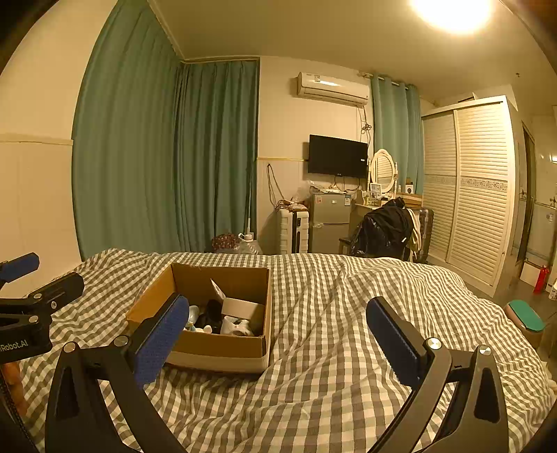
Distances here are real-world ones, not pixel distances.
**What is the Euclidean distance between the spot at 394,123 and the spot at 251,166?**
Approximately 1.95 m.

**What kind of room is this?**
It looks like a bedroom.

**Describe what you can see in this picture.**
An open cardboard box of assorted items sits on a bed with a checked cover, between dark gripper fingers, with green curtains, a TV, an air conditioner and a white louvered wardrobe behind it.

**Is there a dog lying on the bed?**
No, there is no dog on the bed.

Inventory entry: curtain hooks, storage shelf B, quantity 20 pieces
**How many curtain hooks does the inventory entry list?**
The entry lists 20 pieces.

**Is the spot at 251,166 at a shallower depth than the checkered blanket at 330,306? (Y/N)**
N

